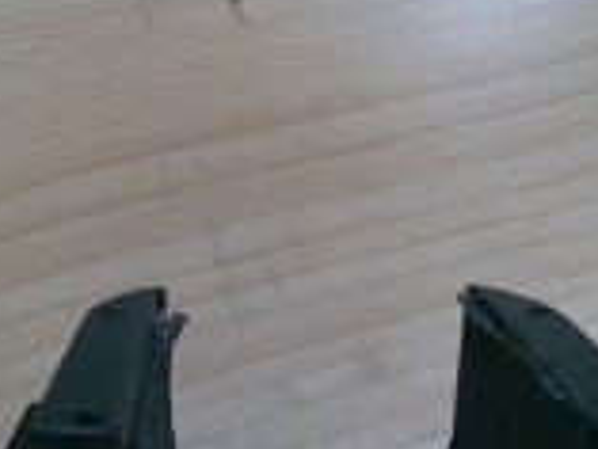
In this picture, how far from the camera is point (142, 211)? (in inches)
6.5 in
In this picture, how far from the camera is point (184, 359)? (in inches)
5.7 in
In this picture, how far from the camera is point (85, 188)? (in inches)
6.6 in
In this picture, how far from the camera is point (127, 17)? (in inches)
7.8 in
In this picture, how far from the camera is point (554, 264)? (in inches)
6.5 in
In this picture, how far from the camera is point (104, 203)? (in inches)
6.5 in
